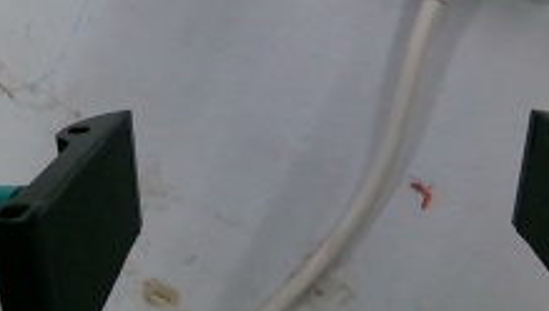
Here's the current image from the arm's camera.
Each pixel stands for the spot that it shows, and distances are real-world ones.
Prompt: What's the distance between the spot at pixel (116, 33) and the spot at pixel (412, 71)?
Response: They're about 116 mm apart.

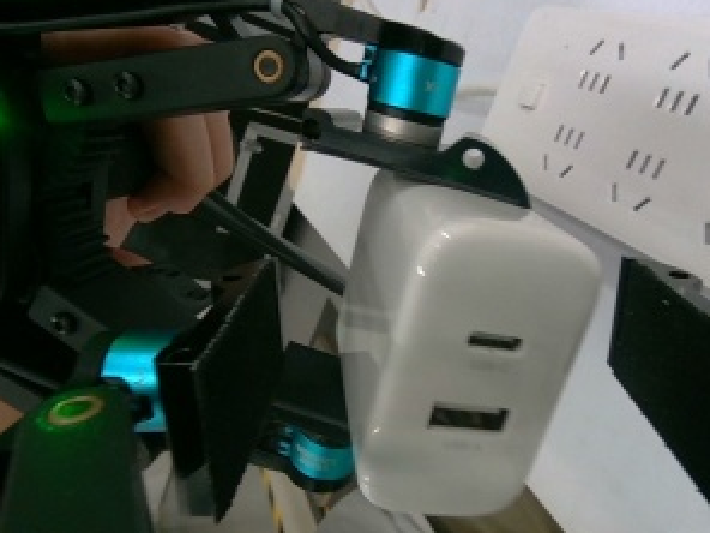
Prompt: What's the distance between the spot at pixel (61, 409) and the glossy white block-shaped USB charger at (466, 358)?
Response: They're about 53 mm apart.

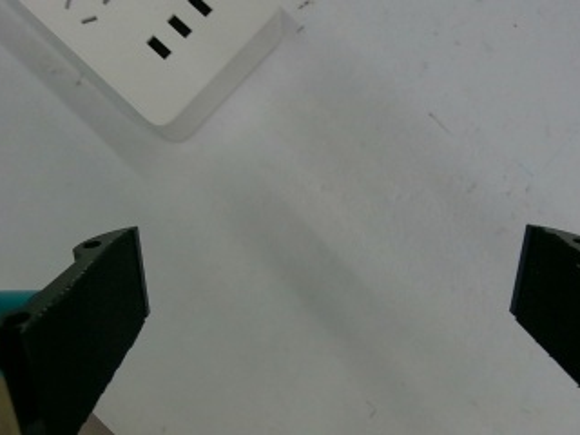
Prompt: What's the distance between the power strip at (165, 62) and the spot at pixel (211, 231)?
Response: They're about 85 mm apart.

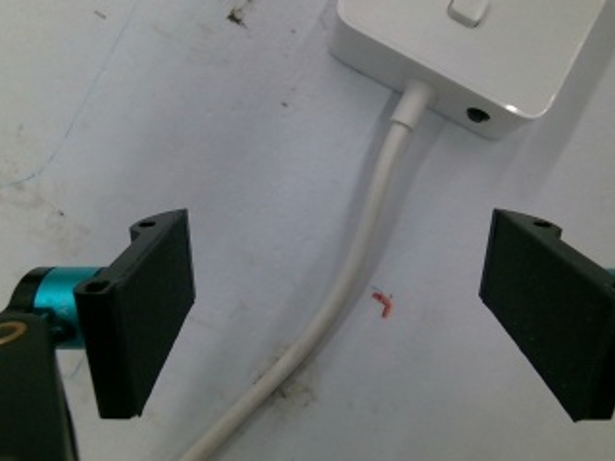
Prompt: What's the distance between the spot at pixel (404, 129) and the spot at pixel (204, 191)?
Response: They're about 85 mm apart.

